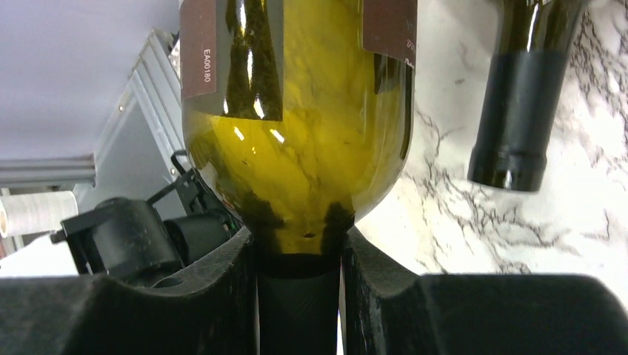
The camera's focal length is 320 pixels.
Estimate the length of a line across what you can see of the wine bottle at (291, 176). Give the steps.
True size ≈ 5.9 cm
Edges: (201, 176), (398, 176)
Apparent size = 398 − 201 = 197 px
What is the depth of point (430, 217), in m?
0.24
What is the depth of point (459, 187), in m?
0.23
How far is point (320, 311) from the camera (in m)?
0.10
